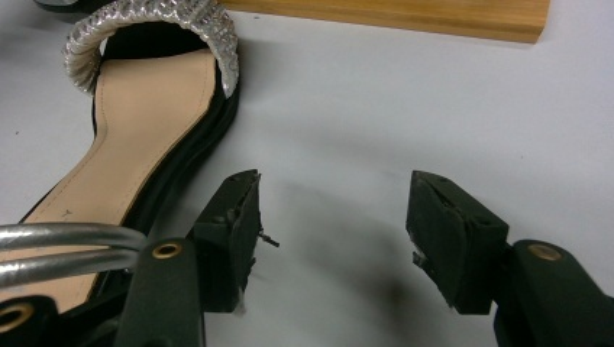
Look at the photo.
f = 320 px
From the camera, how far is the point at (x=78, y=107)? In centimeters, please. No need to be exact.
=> 20 centimetres
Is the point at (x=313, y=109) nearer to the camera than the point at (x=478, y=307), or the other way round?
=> the point at (x=478, y=307)
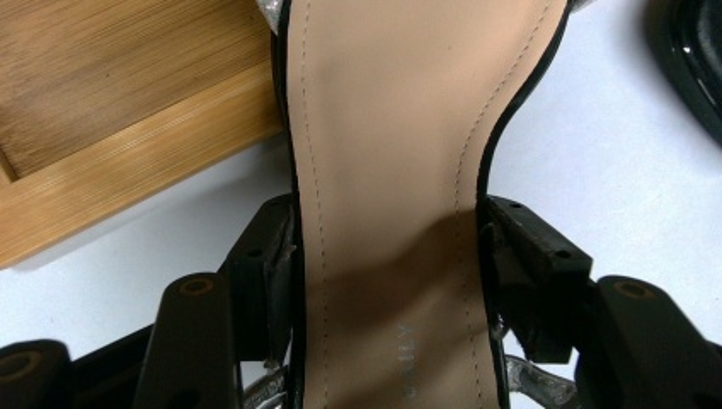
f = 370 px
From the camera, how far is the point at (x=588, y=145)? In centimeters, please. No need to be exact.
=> 14 centimetres
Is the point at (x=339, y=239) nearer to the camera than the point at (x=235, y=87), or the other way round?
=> the point at (x=339, y=239)
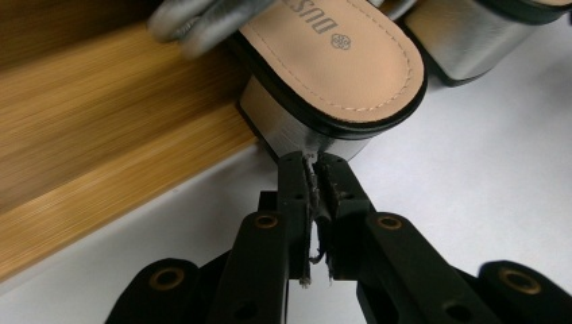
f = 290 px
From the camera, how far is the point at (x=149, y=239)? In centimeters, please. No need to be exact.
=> 12 centimetres
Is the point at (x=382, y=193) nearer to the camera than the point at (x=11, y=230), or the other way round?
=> the point at (x=11, y=230)
